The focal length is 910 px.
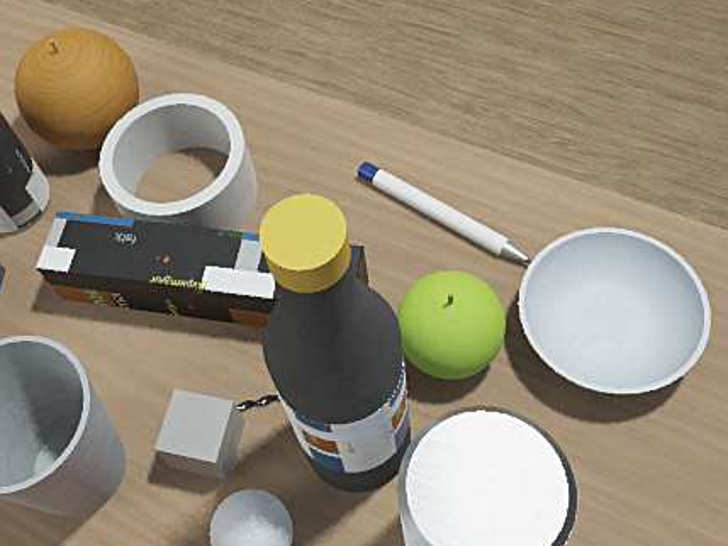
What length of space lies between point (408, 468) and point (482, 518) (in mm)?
36

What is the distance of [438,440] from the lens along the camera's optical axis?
0.396 m

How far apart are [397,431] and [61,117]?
29.9cm

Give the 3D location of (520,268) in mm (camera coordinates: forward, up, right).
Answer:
(555, 3, 94)

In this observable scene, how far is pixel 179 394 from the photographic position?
495mm

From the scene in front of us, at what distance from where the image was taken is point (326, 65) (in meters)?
1.719

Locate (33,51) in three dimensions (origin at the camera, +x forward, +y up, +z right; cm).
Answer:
(57.2, 14.4, -21.5)

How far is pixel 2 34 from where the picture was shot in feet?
2.236

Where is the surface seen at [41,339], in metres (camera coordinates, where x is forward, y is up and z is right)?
(0.447, -0.034, -0.162)

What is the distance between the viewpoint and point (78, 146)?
0.592 meters

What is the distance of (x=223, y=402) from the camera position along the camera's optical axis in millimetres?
491

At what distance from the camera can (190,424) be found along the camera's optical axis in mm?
487

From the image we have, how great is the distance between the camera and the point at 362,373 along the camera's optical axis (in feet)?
1.209

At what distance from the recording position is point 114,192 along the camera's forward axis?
54.5 centimetres
